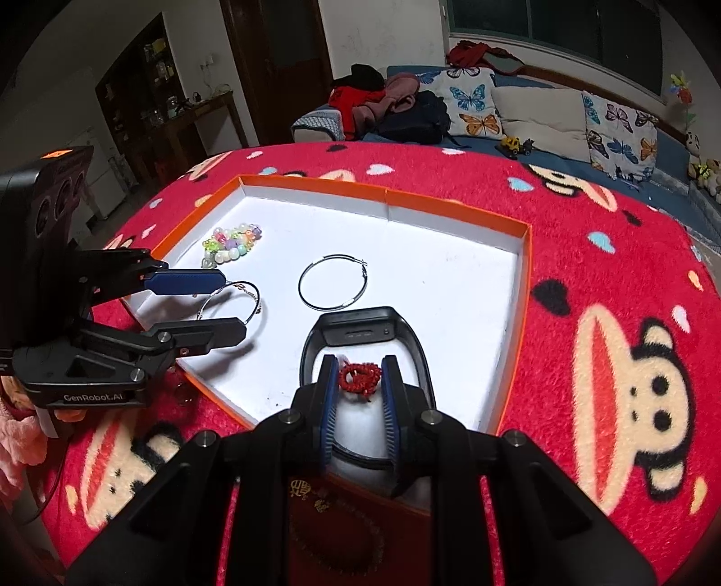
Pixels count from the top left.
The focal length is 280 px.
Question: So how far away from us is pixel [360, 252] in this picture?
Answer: 20.6 centimetres from the camera.

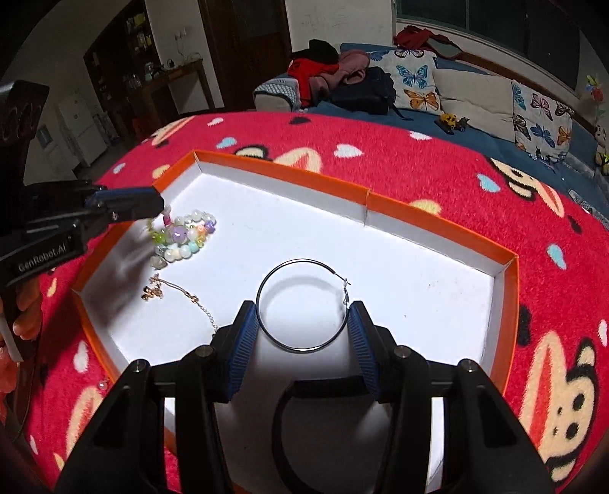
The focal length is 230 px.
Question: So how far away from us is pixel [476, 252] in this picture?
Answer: 12.6 centimetres from the camera.

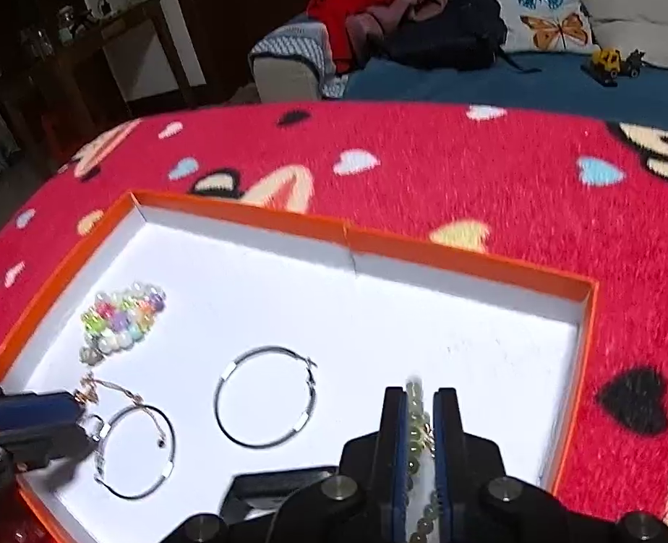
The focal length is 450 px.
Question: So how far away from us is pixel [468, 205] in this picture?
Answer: 24.1 centimetres from the camera.

